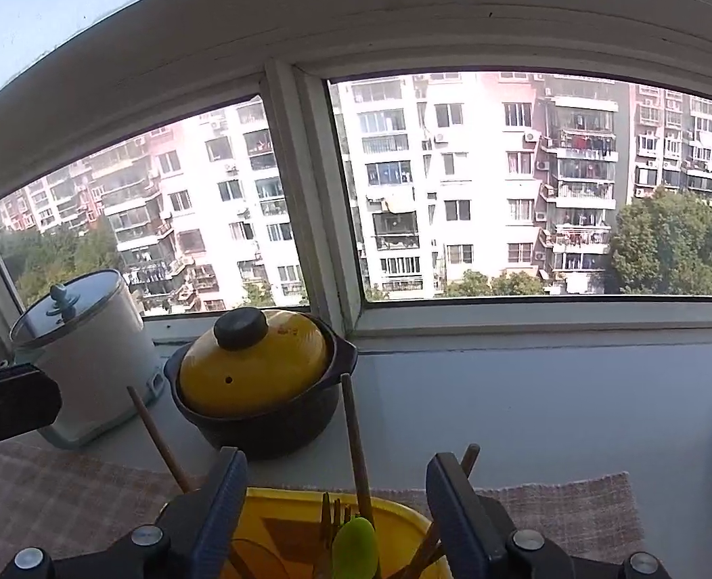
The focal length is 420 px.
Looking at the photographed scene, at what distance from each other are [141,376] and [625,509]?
0.53 m

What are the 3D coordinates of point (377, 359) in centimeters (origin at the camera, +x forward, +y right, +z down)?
(48.6, 2.5, 8.2)

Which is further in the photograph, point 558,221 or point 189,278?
point 189,278

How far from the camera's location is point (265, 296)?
0.57 m

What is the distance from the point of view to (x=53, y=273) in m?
0.60

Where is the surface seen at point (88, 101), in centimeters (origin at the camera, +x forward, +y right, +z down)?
(38.2, -30.7, -23.7)

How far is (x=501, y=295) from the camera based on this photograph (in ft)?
1.69

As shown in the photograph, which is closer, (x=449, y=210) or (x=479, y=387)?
(x=479, y=387)

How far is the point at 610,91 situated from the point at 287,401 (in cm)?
46.9

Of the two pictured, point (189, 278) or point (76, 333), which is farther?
point (189, 278)

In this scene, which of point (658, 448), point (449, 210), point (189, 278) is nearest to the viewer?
point (658, 448)

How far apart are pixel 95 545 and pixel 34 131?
0.51m

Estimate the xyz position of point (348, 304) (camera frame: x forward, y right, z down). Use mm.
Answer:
(514, -9, 18)

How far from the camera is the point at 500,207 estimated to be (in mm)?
460

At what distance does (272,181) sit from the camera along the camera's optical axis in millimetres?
481

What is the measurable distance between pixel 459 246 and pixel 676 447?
1.100 ft

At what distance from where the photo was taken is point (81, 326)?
14.82 inches

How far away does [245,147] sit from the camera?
46.3 centimetres

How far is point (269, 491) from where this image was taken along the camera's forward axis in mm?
181

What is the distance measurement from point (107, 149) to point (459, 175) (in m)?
0.46

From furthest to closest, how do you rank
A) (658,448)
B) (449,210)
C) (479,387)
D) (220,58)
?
(449,210) → (479,387) → (220,58) → (658,448)

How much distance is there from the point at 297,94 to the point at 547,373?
39.5cm

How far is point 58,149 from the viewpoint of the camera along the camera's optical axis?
431mm
